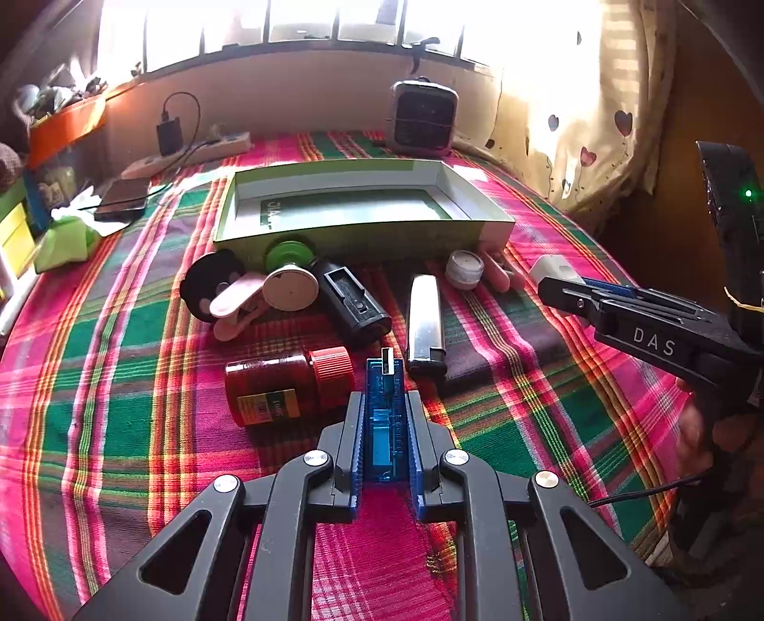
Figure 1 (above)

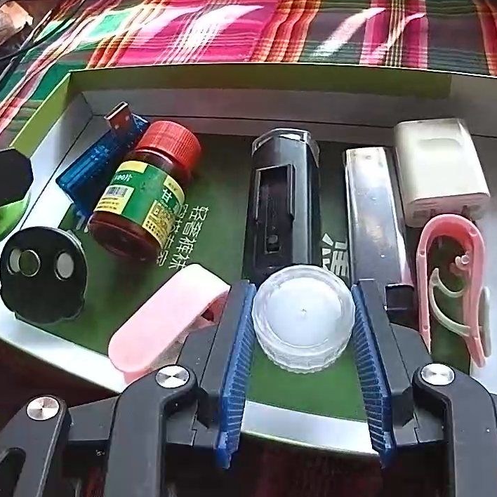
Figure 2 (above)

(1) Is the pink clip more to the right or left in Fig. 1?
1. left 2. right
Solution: 1
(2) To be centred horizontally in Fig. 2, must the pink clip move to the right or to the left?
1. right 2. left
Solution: 2
